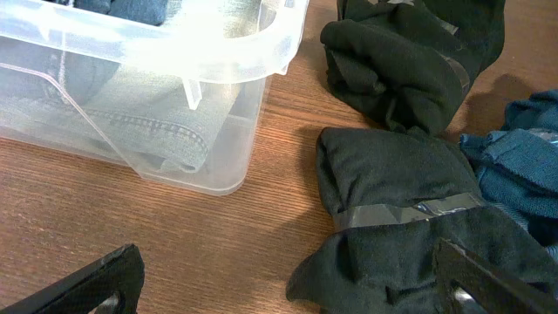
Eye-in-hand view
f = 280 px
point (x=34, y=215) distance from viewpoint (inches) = 7.1
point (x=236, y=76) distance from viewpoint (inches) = 4.1
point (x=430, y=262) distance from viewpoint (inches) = 3.4
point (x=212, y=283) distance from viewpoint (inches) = 6.8
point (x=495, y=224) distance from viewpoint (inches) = 6.4
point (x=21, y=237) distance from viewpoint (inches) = 6.8
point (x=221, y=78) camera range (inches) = 4.1
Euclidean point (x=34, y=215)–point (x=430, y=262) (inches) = 8.8
